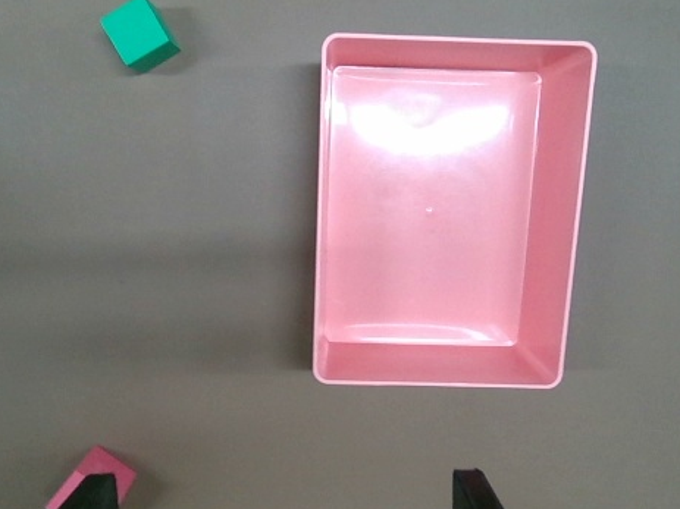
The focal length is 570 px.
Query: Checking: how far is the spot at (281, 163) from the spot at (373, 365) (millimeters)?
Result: I get 235 millimetres.
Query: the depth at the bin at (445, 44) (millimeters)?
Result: Maybe 511 millimetres.
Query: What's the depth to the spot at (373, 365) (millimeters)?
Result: Approximately 591 millimetres.
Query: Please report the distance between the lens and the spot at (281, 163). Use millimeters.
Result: Looks like 609 millimetres.
